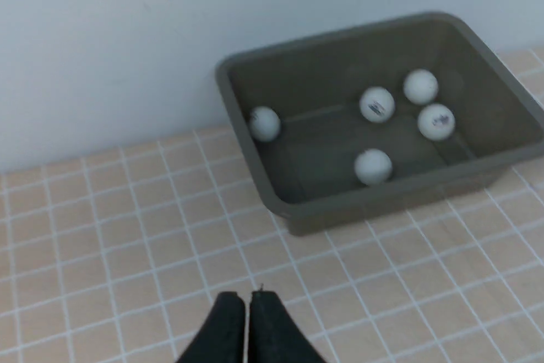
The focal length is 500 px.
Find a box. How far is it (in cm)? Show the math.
Location: (532, 124)
Edge pixels: (240, 145), (513, 76)
Size in the image = sqrt((513 - 240)^2 + (145 - 76)^2) = 282 px
Physical size ≈ 30.5 cm
Distance from the camera = focal length * physical size / size in the image = 500 * 30.5 / 282 = 54.1 cm
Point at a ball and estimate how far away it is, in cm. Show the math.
Location: (373, 166)
Edge pixels: (354, 167), (392, 167)
Size in the image = 392 - 354 = 38 px
Physical size ≈ 4.0 cm
Distance from the camera = focal length * physical size / size in the image = 500 * 4.0 / 38 = 52.6 cm
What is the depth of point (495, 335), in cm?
47.4
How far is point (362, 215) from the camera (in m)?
0.52
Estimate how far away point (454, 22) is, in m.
0.58
